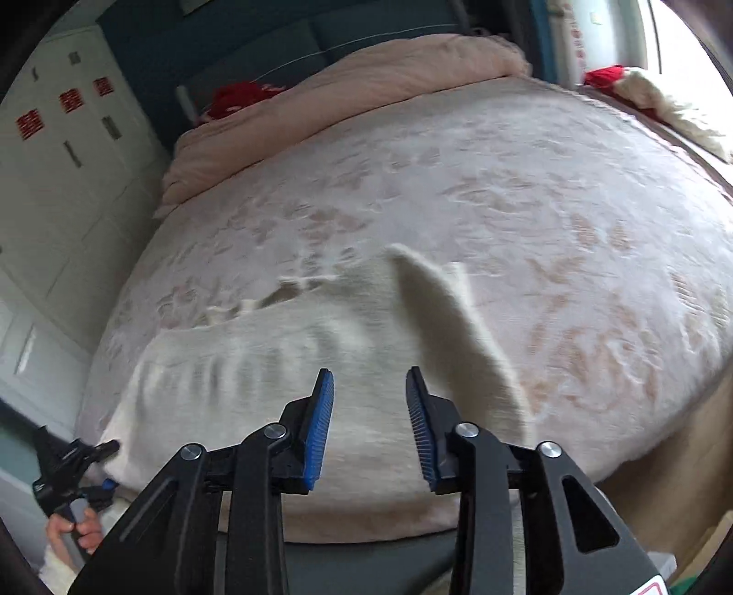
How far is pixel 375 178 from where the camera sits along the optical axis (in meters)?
0.497

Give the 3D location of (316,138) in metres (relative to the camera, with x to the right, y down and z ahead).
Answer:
(-0.174, -0.552, 0.806)

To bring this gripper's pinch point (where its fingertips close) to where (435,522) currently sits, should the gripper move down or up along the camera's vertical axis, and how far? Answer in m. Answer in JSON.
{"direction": "down", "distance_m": 0.143}

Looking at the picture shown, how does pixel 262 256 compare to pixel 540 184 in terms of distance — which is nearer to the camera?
pixel 540 184

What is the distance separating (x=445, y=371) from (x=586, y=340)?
0.148m

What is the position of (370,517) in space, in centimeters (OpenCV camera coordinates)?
(0.0, 18.3, 19.6)

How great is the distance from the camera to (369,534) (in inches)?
7.52

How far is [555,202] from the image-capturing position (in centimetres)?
32.9

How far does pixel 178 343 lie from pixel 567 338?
0.497 m

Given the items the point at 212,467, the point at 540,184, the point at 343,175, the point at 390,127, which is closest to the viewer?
the point at 212,467

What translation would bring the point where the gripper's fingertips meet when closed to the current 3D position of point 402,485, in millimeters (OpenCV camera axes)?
(26, 112, 72)

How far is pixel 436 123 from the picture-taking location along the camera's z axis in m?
0.622

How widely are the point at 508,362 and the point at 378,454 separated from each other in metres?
0.141

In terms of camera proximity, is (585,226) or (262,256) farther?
(262,256)

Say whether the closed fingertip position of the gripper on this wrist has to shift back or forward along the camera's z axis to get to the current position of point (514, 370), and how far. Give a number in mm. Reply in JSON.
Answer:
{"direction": "forward", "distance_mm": 97}

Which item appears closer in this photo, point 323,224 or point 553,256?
point 553,256

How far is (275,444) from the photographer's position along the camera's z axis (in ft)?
0.237

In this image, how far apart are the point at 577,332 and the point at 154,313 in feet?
2.325

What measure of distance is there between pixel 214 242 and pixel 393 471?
58.6 centimetres

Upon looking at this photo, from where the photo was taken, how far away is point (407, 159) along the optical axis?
1.678ft

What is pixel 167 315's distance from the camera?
454 millimetres

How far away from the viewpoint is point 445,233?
35.3 centimetres

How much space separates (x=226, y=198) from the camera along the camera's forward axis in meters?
0.732

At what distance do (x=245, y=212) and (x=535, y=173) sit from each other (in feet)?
2.017

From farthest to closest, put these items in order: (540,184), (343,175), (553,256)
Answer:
(343,175) → (540,184) → (553,256)

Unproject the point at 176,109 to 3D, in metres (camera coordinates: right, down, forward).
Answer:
(-1.425, -1.455, 1.328)

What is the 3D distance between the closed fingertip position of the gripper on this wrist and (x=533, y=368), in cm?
17.3
